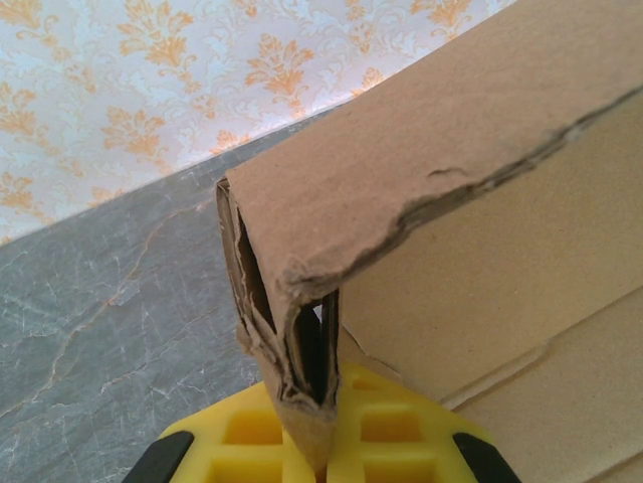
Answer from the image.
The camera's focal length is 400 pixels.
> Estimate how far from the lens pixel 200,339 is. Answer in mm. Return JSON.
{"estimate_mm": 251}
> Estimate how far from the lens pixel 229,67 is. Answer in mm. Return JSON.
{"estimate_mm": 318}
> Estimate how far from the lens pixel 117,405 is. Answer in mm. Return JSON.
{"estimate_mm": 246}
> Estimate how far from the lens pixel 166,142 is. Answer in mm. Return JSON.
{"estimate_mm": 360}
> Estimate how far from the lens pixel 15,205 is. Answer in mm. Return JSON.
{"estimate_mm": 386}
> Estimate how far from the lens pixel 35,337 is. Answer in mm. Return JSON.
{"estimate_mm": 303}
